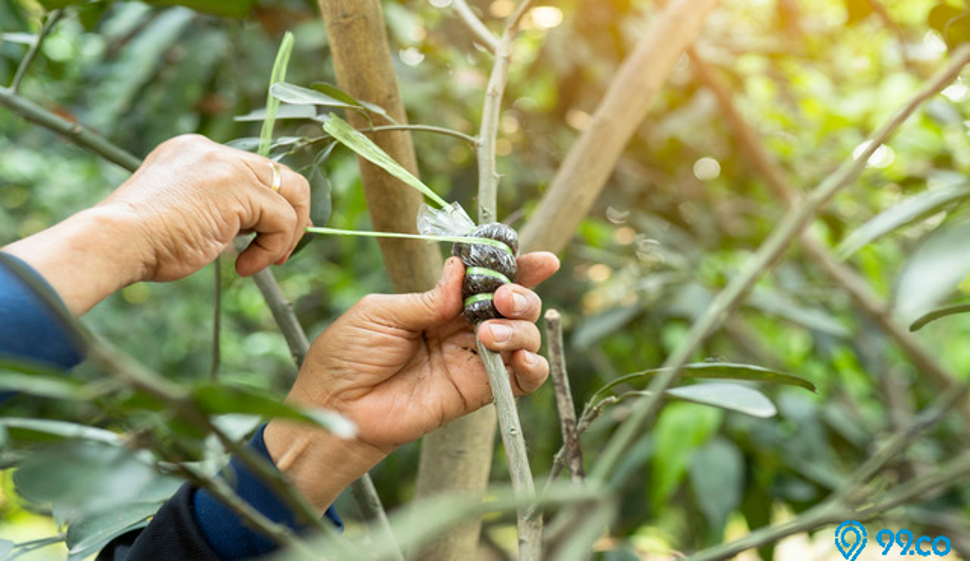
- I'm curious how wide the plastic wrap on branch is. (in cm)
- 3.1 cm
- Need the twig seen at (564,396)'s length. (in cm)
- 8.9 cm
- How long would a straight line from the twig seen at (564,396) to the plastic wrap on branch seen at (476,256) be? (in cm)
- 8.5 cm
